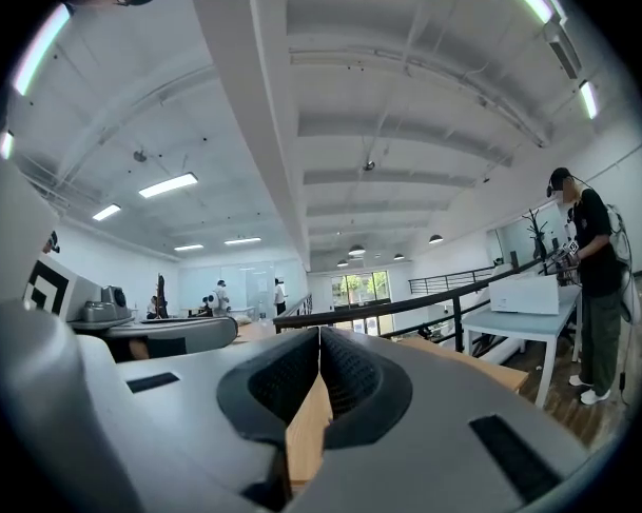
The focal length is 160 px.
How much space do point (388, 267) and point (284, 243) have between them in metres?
4.67

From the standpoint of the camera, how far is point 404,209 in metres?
4.69

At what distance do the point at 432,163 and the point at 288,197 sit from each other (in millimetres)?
3645

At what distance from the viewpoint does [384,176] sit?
339.2 centimetres

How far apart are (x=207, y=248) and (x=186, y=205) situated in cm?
229.1

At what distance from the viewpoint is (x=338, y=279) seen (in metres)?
6.83

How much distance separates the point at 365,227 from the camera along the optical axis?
5764mm

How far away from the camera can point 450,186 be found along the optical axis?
3.74 meters

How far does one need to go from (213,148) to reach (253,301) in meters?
4.72

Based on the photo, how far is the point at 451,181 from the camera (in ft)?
11.48

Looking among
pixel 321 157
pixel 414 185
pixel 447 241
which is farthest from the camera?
pixel 447 241

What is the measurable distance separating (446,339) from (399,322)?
6611 millimetres

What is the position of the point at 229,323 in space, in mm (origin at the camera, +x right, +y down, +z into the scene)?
(-86, 64, 133)

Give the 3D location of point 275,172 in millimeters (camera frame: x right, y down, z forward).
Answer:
(-361, -667, 1149)

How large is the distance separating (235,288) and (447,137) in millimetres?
7180

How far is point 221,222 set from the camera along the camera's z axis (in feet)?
15.65

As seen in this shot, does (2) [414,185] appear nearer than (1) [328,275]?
Yes

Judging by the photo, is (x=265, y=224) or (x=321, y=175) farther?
(x=265, y=224)

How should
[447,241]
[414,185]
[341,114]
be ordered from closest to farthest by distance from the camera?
[341,114] < [414,185] < [447,241]

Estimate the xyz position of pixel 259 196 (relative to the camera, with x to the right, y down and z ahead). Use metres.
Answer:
(-1.565, -1.530, 3.782)

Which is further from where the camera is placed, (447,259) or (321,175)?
(447,259)

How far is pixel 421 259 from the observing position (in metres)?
6.39

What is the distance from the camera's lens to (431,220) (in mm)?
5587
